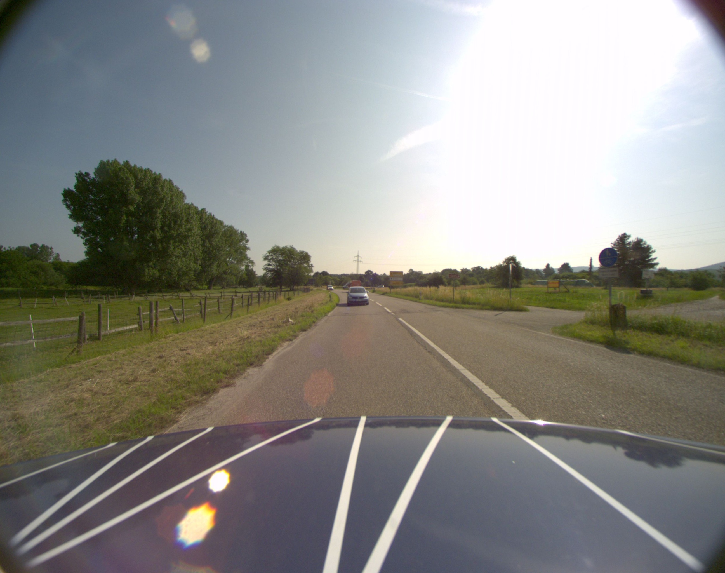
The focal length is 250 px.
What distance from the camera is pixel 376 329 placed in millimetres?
9576

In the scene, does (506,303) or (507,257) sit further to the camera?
(507,257)

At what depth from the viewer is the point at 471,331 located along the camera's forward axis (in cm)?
867

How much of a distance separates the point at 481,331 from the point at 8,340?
22398 mm

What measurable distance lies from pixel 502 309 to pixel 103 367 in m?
16.3

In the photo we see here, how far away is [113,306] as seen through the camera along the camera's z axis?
35799 millimetres

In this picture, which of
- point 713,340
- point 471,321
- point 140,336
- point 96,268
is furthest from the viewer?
point 96,268

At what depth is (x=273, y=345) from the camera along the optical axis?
22.2 ft

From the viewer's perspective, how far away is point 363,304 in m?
20.6

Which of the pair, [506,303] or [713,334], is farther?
[506,303]

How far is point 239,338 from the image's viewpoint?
8.15 meters

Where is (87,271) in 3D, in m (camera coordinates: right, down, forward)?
(-64.15, -4.03, 58.98)

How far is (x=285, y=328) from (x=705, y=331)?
11602 millimetres

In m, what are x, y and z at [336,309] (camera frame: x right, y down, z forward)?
(-1.98, 1.47, 18.67)

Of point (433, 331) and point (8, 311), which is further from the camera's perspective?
point (8, 311)

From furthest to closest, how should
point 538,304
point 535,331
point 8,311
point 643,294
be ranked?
1. point 8,311
2. point 643,294
3. point 538,304
4. point 535,331

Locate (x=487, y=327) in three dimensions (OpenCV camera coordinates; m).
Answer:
(4.56, 1.40, 9.39)

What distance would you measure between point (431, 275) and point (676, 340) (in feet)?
164

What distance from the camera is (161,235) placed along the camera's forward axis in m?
60.7

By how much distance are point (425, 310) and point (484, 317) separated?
3911 mm

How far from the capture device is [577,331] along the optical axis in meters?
7.74

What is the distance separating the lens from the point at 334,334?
30.0 feet

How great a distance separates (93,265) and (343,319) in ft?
242
